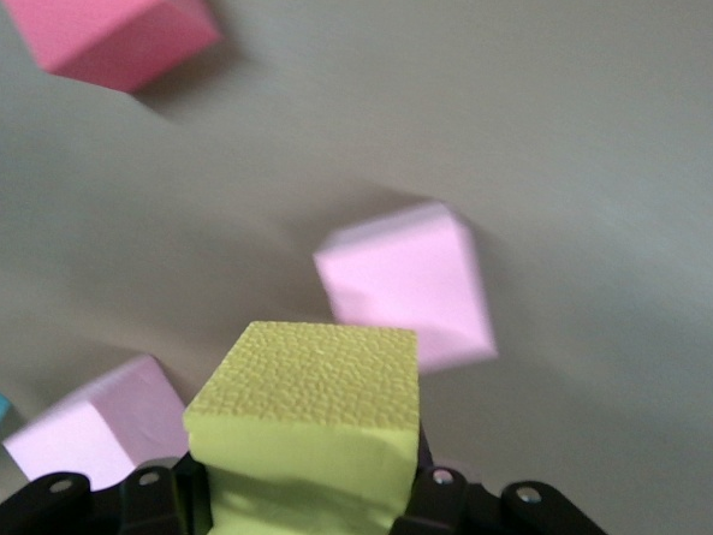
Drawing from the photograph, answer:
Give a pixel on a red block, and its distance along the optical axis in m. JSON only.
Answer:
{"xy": [110, 27], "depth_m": 0.186}

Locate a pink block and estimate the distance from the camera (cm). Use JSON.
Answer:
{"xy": [405, 293], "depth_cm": 19.7}

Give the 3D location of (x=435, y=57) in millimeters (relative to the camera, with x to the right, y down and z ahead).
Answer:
(39, -105, 232)

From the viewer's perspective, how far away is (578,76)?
22.9cm

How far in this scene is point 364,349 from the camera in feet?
0.487

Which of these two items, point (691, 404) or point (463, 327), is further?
point (691, 404)

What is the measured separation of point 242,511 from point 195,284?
6.70 inches

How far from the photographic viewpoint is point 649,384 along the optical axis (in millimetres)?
263

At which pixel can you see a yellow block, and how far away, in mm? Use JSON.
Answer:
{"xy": [302, 388], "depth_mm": 126}

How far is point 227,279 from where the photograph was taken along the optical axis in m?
0.268

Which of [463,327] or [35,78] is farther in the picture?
[35,78]

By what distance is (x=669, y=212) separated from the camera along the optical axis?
0.790 feet

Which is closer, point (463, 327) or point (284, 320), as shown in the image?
point (463, 327)

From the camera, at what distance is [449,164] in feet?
0.800

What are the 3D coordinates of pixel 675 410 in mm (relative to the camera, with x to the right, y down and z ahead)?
(182, 82, 266)

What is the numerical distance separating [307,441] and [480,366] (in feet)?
0.579

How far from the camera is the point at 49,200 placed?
266mm

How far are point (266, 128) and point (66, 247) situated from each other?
14.1 cm

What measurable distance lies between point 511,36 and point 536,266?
117mm

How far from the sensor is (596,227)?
246 mm
